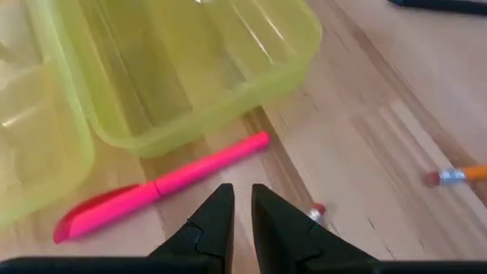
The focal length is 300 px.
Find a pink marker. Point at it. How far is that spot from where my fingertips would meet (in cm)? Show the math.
Where the fingertips would meet: pixel (246, 200), depth: about 11.0 cm
Pink marker: pixel (117, 204), depth: about 17.3 cm
Ahead = object depth - fingertip depth = 17.3 - 11.0 = 6.3 cm
Right of the fingertips: about -6.9 cm
Down from the fingertips: about 1.3 cm
Total distance = sqrt(ahead^2 + right^2 + down^2) = sqrt(6.3^2 + (-6.9)^2 + 1.3^2) = 9.4 cm
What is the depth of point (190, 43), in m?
0.230
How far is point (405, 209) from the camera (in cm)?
17.3
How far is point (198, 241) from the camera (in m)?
0.065
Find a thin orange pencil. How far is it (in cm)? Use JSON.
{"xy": [452, 176], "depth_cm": 17.5}
